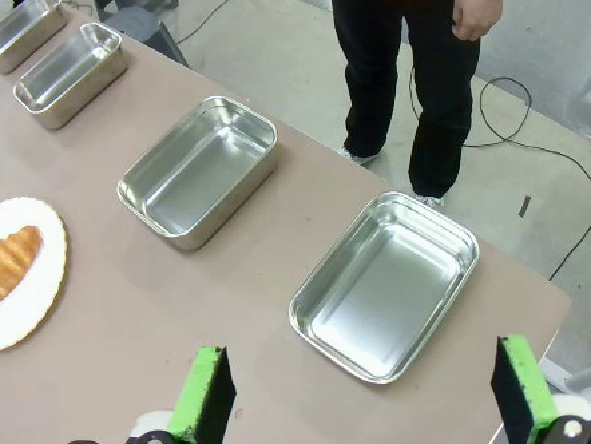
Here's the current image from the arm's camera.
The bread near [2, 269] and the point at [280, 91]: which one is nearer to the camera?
The bread near [2, 269], it seems.
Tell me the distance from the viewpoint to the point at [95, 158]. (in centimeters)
Looks like 65.2 centimeters.
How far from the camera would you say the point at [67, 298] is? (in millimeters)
It's about 551 millimeters away.
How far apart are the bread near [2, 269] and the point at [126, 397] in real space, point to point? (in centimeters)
Roughly 24.4 centimeters in a straight line.
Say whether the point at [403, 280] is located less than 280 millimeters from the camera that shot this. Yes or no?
no
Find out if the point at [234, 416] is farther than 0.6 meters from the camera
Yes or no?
no
